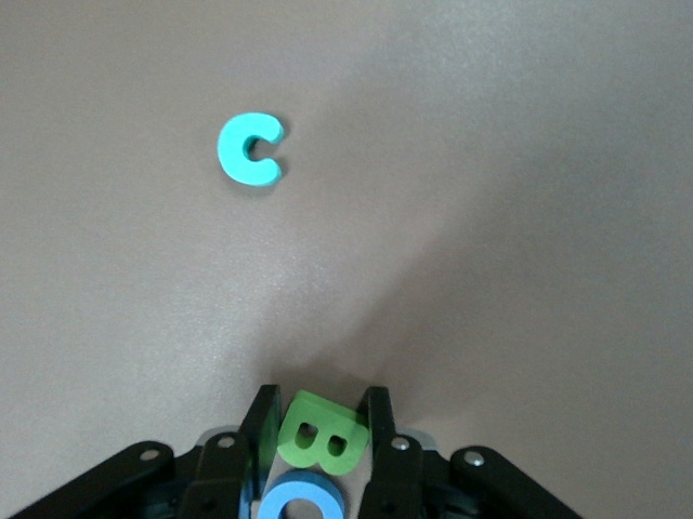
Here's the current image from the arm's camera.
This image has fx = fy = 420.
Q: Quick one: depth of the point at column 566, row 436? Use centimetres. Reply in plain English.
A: From where the picture was taken, the point at column 566, row 436 is about 15.4 centimetres away.
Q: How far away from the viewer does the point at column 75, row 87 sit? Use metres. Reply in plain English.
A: In this image, the depth of the point at column 75, row 87 is roughly 0.154 metres.
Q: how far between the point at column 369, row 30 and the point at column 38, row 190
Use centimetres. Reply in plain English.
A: The distance from the point at column 369, row 30 to the point at column 38, row 190 is 13.7 centimetres.
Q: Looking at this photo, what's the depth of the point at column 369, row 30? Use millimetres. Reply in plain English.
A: Measured from the camera, the point at column 369, row 30 is 148 millimetres away.
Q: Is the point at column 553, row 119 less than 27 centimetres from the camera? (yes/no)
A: Yes.
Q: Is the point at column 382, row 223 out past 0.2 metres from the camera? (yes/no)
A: No.
